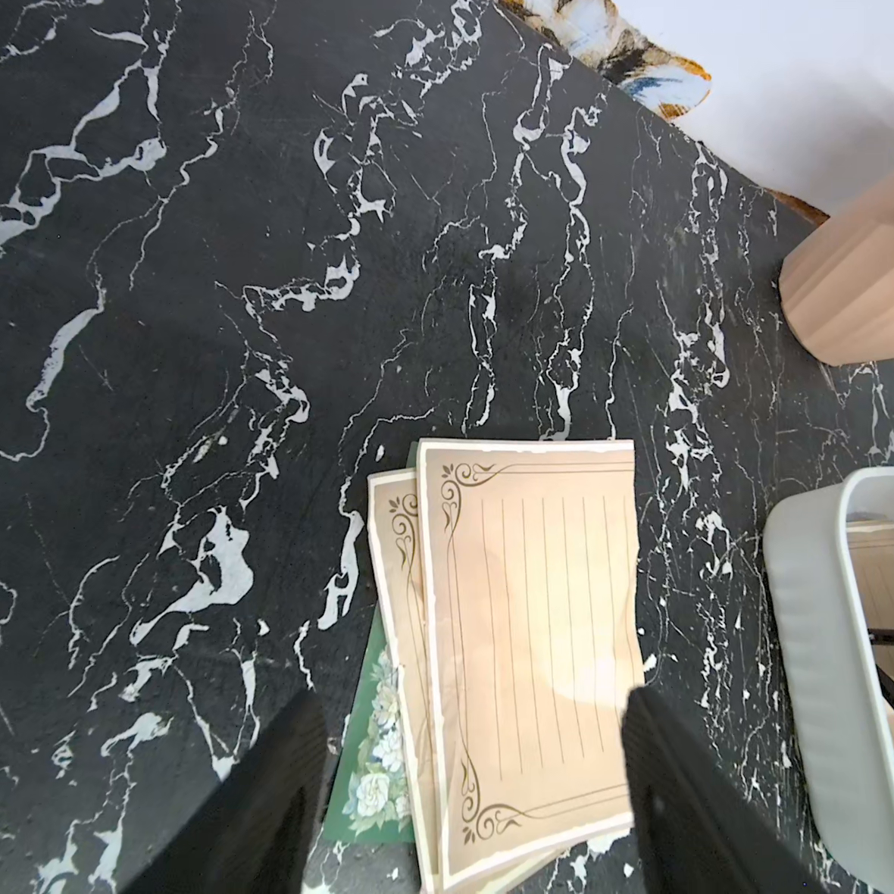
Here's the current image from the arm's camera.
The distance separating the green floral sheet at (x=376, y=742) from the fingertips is 6.6 in.
